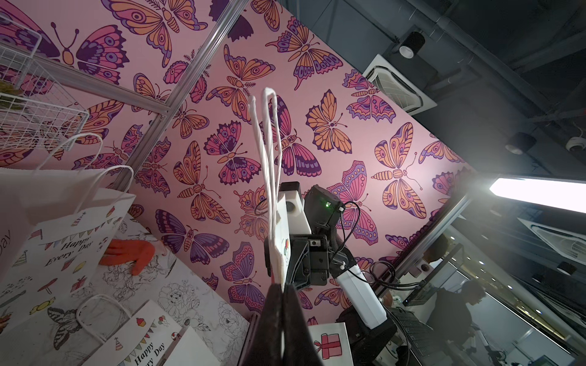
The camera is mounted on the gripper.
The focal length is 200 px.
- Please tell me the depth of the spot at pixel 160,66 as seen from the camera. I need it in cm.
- Roughly 64.1 centimeters from the viewpoint.
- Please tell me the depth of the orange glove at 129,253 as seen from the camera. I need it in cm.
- Roughly 65.2 centimeters from the viewpoint.
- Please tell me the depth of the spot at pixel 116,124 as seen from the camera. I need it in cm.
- Roughly 64.3 centimeters from the viewpoint.
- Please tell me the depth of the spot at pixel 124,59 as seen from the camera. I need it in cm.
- Roughly 54.1 centimeters from the viewpoint.
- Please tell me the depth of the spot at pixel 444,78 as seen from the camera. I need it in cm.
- Roughly 204.1 centimeters from the viewpoint.
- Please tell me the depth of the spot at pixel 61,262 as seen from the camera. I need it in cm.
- Roughly 39.0 centimeters from the viewpoint.
